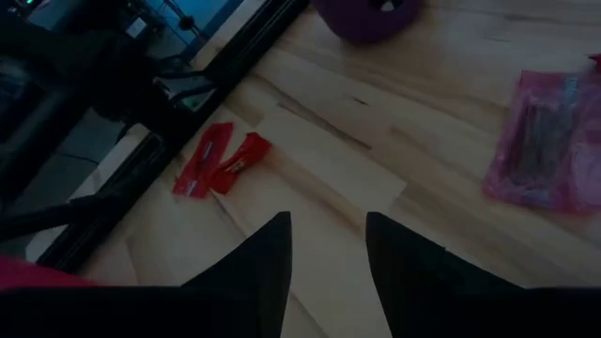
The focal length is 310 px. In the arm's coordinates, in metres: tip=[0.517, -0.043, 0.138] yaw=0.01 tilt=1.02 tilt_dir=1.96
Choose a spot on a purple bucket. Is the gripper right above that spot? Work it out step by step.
Purple bucket: at (363, 22)
Going straight down, the gripper lands at: (423, 288)
Offset right in the picture ≈ 0.002 m
Offset up in the picture ≈ 0.256 m
Picture right, in the arm's axes = (cos(yaw), sin(yaw)) = (cos(0.01), sin(0.01)) = (1.000, 0.010)
Picture up, in the arm's axes = (-sin(yaw), cos(yaw)) = (-0.010, 1.000)
Move = offset right × picture right + offset up × picture up = 0.002 × (1.000, 0.010) + 0.256 × (-0.010, 1.000) = (-0.001, 0.256) m
Target = tip + move = (0.517, -0.043) + (-0.001, 0.256) = (0.516, 0.213) m
Distance to move = √((-0.001)² + 0.256²) = 0.256 m
Lined up (within 0.02 m)? 0.256 ≥ 0.02, so no
